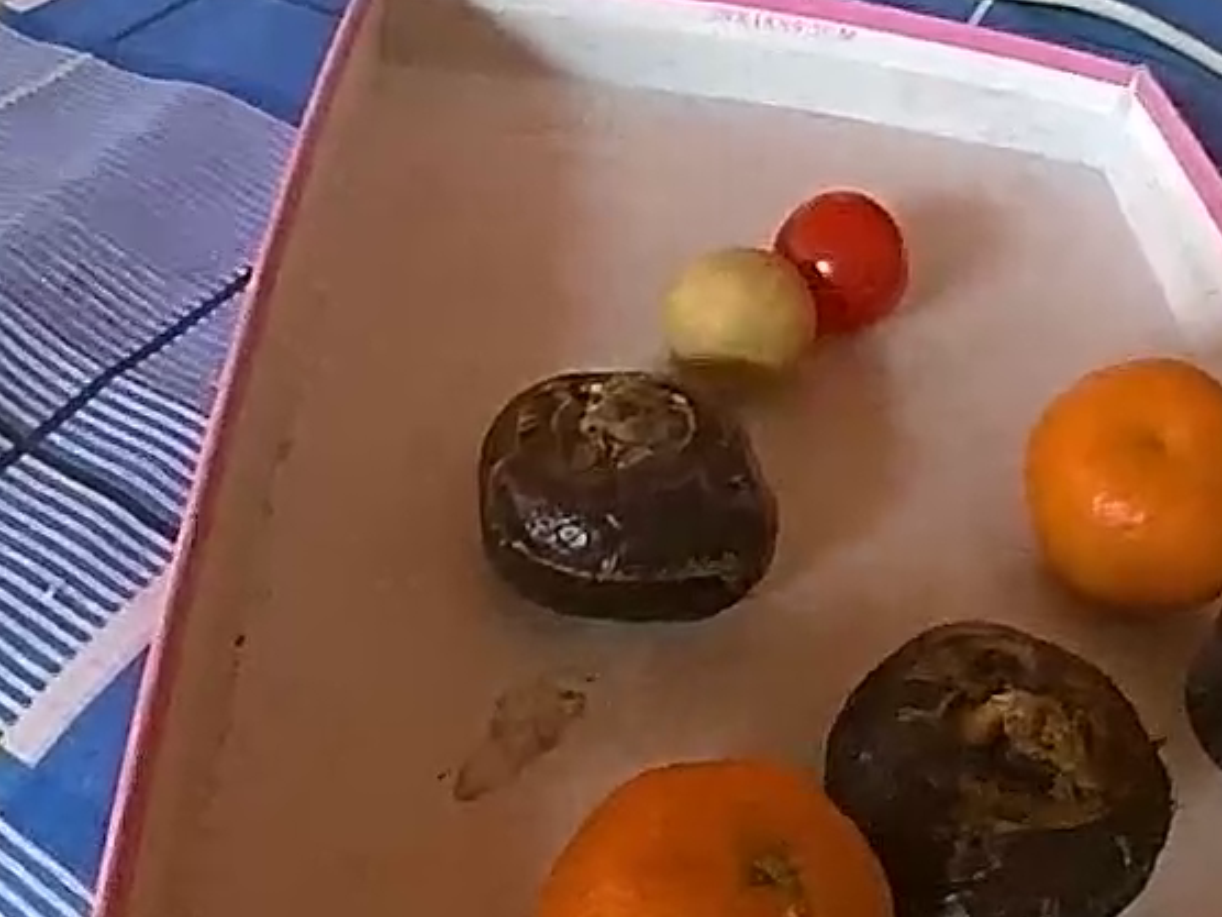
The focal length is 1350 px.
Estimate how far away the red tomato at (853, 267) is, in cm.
24.9
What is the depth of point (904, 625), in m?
0.21
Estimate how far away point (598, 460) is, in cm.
18.9
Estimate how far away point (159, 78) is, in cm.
29.8
